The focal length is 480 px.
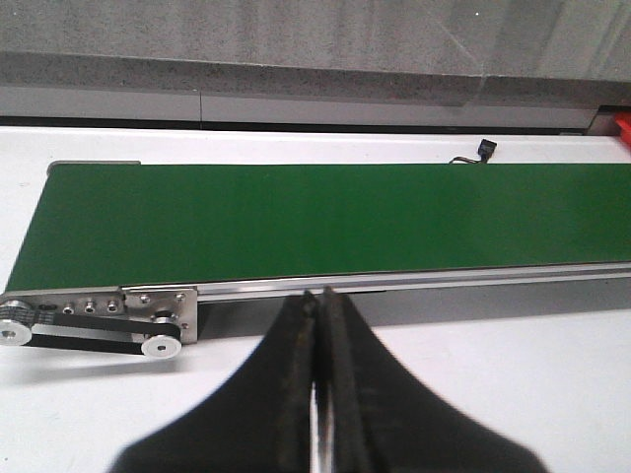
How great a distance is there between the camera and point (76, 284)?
0.343m

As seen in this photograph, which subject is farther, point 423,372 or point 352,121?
point 352,121

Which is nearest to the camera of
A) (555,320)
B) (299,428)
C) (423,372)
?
(299,428)

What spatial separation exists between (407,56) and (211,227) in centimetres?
40.7

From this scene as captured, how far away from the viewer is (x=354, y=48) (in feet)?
2.180

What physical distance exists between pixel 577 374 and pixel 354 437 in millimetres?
430

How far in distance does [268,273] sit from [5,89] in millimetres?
428

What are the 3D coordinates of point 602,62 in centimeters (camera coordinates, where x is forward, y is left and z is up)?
(73.9, -43.5, 23.1)

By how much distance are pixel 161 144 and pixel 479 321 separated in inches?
16.62

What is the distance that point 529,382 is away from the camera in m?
0.410

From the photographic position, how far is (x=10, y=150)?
56.0 centimetres

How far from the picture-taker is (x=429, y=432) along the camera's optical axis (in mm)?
63

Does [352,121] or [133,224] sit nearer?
[133,224]

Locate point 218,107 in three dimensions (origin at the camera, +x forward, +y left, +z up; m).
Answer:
(0.634, 0.128, 0.140)

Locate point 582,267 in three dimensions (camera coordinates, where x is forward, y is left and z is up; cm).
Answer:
(42.6, -23.2, -4.6)

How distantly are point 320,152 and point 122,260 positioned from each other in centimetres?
33.3

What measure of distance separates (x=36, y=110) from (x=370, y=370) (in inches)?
25.31

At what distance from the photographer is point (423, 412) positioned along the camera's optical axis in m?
0.069

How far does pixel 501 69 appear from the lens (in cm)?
67.0

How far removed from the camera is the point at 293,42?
0.656 meters

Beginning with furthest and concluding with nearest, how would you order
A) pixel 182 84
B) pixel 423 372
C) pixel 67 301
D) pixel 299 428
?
1. pixel 182 84
2. pixel 423 372
3. pixel 67 301
4. pixel 299 428

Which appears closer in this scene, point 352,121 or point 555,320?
point 555,320

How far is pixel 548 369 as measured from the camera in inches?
16.64
